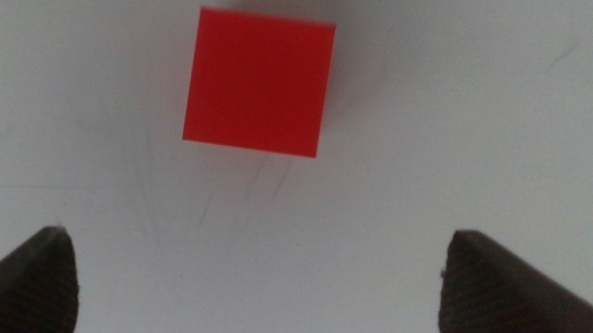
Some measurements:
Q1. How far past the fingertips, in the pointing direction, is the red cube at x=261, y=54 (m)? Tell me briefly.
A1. Around 0.113 m forward.

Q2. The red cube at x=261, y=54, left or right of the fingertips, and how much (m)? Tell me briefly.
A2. It's 0.006 m right.

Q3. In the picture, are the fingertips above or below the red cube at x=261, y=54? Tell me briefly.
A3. The fingertips appear below the red cube at x=261, y=54 in the picture.

